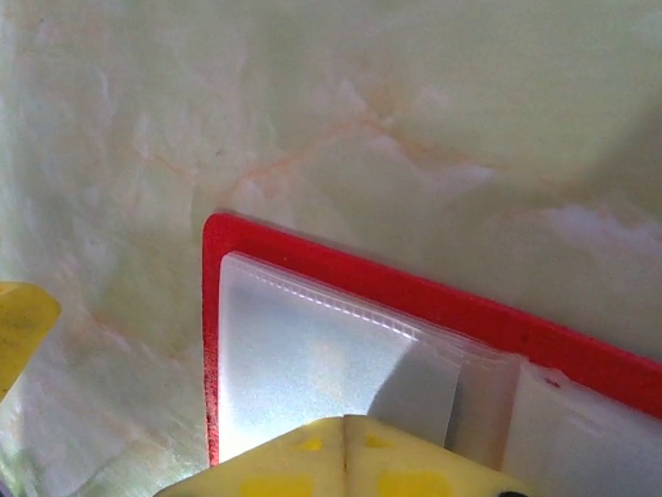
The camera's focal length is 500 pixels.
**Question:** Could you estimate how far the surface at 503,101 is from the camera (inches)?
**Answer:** 2.7 in

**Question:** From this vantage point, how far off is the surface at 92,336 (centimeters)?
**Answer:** 18.0 cm

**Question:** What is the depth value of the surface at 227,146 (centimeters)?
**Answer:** 10.7 cm

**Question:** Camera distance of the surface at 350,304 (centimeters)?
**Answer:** 9.1 cm

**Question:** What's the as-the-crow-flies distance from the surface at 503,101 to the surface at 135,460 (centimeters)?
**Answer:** 18.2 cm

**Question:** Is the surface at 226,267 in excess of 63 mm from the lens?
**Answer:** Yep

